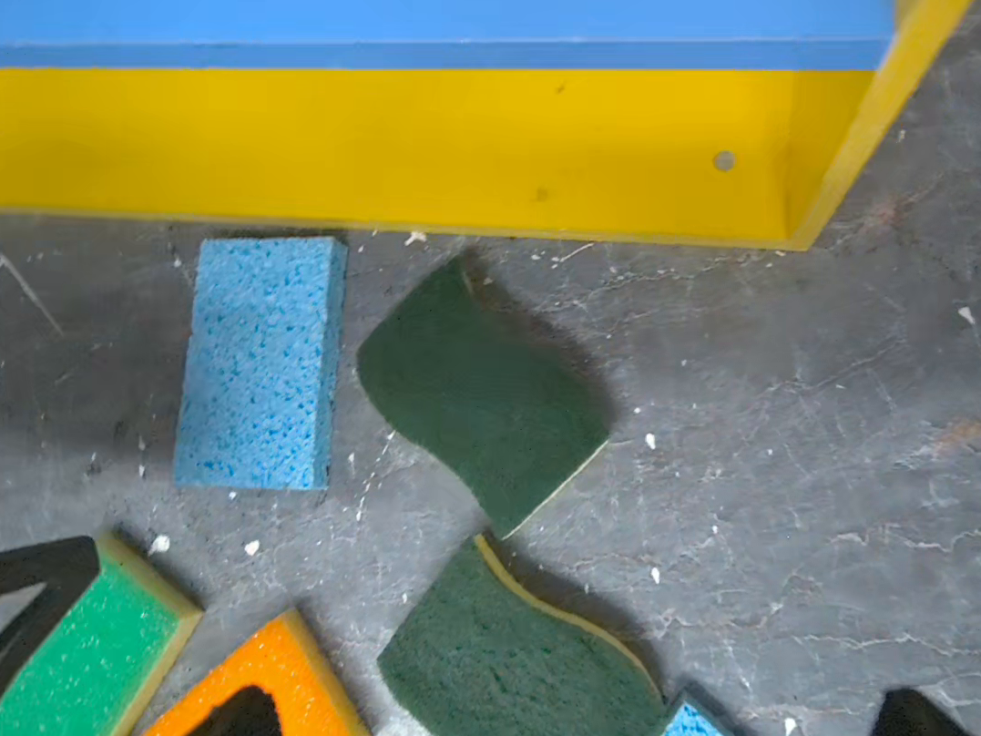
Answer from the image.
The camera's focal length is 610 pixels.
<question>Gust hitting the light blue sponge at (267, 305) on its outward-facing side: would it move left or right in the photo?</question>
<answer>right</answer>
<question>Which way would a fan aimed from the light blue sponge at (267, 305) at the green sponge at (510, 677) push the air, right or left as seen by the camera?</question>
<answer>right</answer>
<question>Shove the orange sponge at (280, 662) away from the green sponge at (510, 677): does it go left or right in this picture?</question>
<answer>left</answer>
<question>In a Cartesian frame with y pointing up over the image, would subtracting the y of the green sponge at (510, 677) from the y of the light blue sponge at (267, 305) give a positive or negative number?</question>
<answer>positive</answer>
